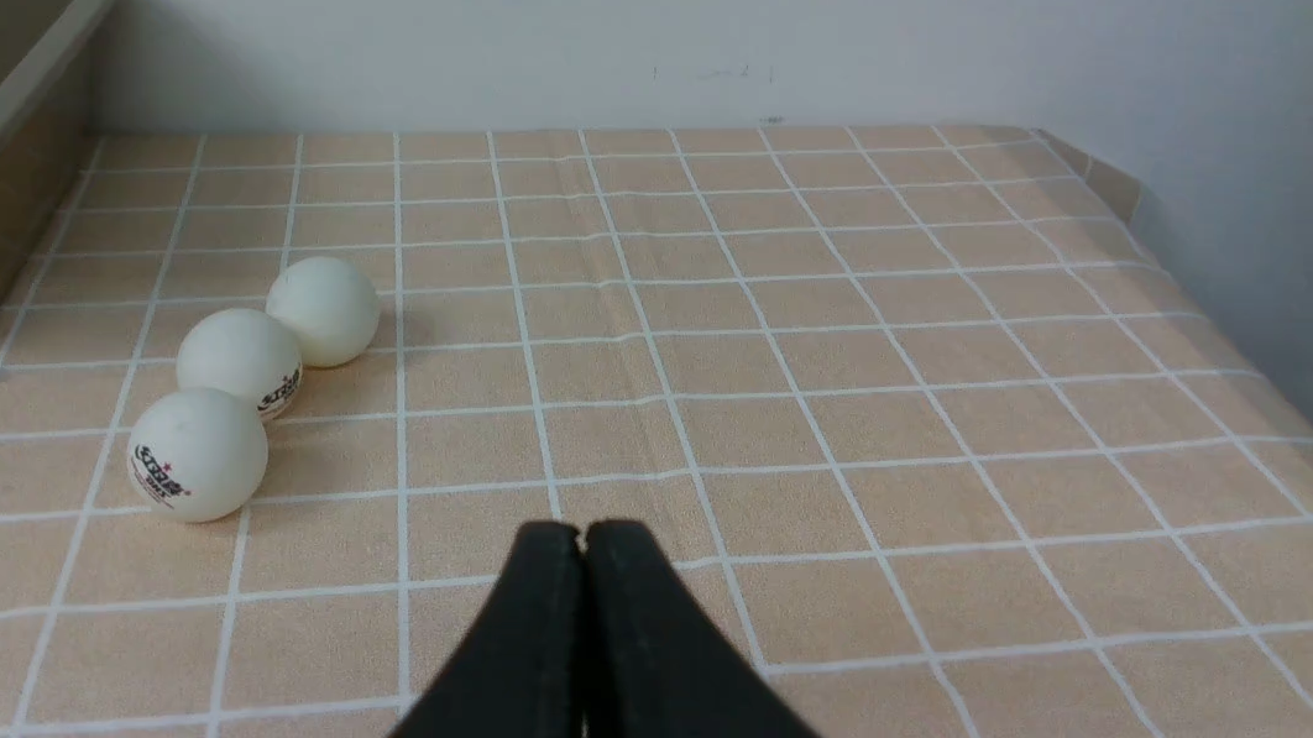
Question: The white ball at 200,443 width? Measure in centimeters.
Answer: 3.9

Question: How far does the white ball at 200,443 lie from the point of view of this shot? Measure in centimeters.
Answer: 32.6

